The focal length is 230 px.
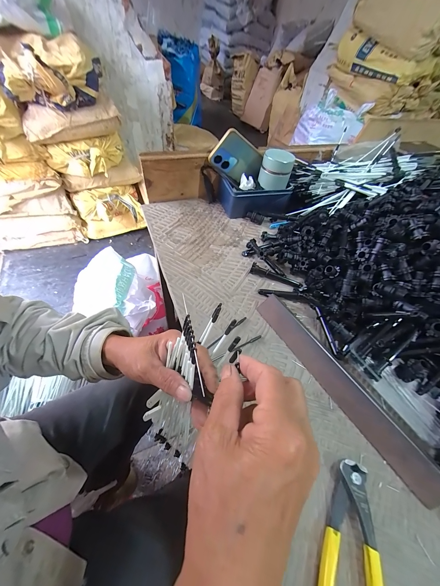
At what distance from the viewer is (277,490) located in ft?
0.34

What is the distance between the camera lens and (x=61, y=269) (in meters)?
1.47

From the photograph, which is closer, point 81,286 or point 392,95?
point 81,286

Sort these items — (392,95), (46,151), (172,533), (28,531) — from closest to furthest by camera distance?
1. (28,531)
2. (172,533)
3. (46,151)
4. (392,95)

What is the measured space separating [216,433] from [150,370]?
11.8 centimetres

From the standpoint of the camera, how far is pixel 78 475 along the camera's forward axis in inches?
15.47

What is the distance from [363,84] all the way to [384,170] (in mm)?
1909

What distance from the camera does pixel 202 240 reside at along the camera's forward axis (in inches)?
18.07

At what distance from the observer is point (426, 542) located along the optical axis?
0.22m

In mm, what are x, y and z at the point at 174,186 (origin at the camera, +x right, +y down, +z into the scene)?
(-102, -237, 516)

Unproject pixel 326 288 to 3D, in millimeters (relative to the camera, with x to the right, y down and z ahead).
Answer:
(170, -7, 369)

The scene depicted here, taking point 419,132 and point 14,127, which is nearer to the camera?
point 419,132

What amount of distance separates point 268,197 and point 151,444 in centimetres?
97.5

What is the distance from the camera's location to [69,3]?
1.27 metres

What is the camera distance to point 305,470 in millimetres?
111

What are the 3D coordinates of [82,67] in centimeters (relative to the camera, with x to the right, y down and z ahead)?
(-62.5, -102.5, 104.7)

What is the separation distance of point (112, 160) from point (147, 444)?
5.136 feet

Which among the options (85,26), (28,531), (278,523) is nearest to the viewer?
(278,523)

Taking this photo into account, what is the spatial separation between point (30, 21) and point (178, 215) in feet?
4.71

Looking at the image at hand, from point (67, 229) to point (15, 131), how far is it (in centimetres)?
54.7

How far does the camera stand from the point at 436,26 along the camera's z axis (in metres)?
1.25

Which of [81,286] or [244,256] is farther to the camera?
[81,286]

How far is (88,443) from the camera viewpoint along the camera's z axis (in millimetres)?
431
